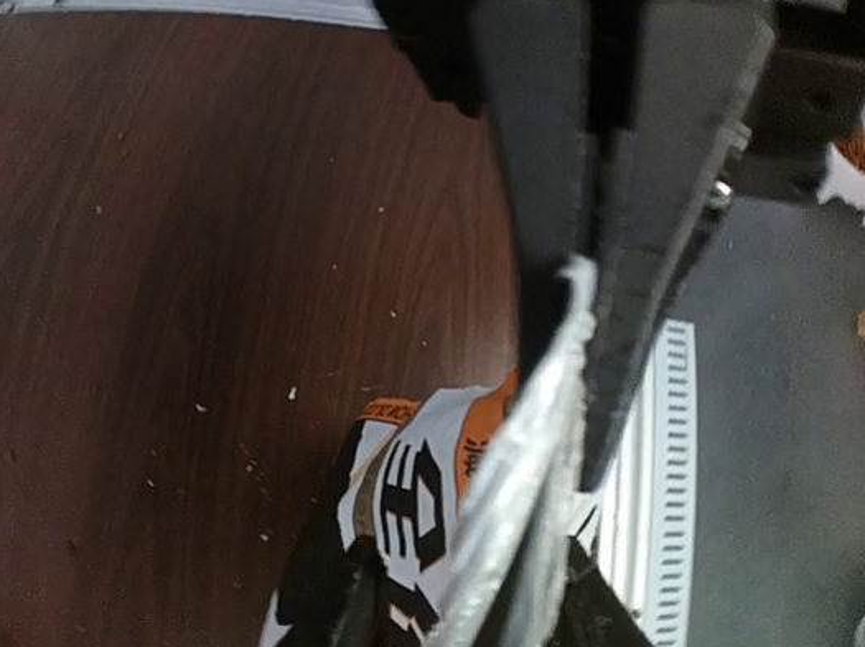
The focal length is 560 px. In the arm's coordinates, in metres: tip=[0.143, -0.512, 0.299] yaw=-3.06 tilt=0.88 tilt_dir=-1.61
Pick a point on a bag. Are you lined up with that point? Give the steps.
Bag: at (412, 524)
Where the gripper would land if lowered straight down: (464, 563)
Error right in the picture ≈ -0.005 m
Error up in the picture ≈ 0.006 m
Picture right, in the arm's axes = (cos(yaw), sin(yaw)) = (cos(-3.06), sin(-3.06)) = (-0.997, -0.082)
Picture up, in the arm's axes = (-sin(yaw), cos(yaw)) = (0.082, -0.997)
Move = error right × picture right + error up × picture up = -0.005 × (-0.997, -0.082) + 0.006 × (0.082, -0.997) = (0.005, -0.006) m
Target = tip + move = (0.143, -0.512) + (0.005, -0.006) = (0.148, -0.518) m
Distance to move = √(0.005² + (-0.006)²) = 0.008 m
Lined up (within 0.02 m)? 0.008 < 0.02, so yes
